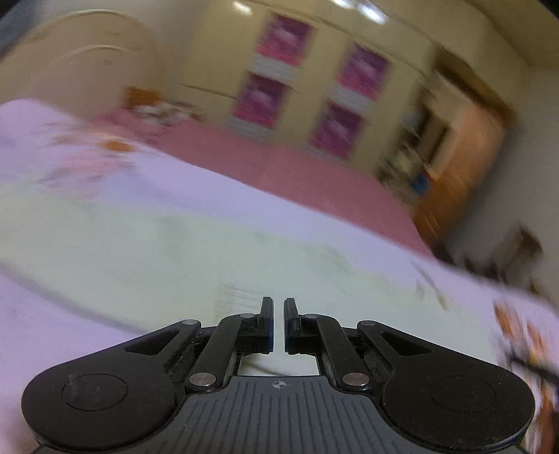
which nearer point <209, 56> vs point <480, 209>: point <209, 56>
point <378, 38> z distance from camera: 5.4 ft
point <246, 165> or point <343, 136> nearer camera: point <246, 165>
true distance point <333, 41> to point <343, 136>: 3.0 ft
point <390, 37> camera distance: 5.3 ft
